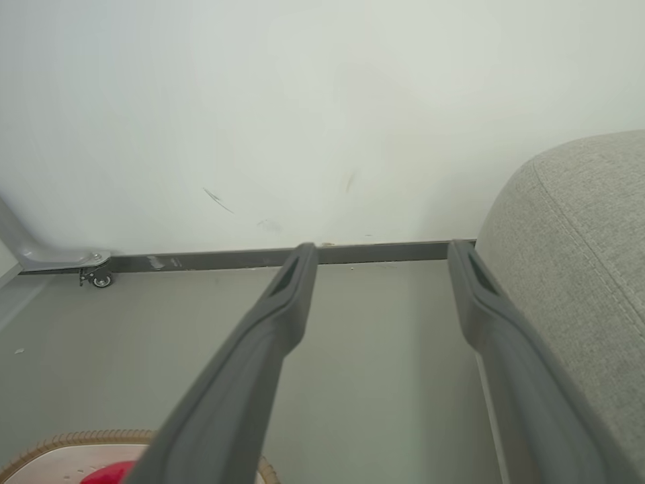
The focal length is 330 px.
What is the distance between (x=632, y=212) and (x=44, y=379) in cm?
90.2

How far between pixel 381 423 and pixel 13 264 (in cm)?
91.1

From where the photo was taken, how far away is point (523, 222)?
262 millimetres

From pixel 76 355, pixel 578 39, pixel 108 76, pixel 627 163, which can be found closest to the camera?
pixel 627 163

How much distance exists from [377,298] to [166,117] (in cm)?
50.7

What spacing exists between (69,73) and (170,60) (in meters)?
0.192

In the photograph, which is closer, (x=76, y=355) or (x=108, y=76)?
(x=108, y=76)

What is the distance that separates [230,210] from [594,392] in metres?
0.686

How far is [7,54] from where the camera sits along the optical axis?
622 millimetres

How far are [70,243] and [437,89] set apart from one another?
89.1 cm

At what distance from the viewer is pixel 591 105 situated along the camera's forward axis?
48.0 cm

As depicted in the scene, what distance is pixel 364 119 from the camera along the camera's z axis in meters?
0.569

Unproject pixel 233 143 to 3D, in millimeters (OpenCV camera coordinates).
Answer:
(-157, -177, 642)

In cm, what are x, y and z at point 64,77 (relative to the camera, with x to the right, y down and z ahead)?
(-43.5, -27.8, 62.9)

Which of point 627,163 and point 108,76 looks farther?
point 108,76

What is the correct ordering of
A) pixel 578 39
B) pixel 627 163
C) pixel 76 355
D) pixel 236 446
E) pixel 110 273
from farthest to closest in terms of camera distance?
pixel 110 273 > pixel 76 355 > pixel 578 39 > pixel 627 163 > pixel 236 446

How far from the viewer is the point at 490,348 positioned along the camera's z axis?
72 mm

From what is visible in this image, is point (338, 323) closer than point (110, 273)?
Yes

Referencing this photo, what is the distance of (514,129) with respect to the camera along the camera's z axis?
0.527m

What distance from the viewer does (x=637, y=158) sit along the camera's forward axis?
21.9 centimetres

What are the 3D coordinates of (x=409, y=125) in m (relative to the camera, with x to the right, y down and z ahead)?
(0.148, -0.196, 0.560)

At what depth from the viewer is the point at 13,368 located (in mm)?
695

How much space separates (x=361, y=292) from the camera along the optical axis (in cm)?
68.7
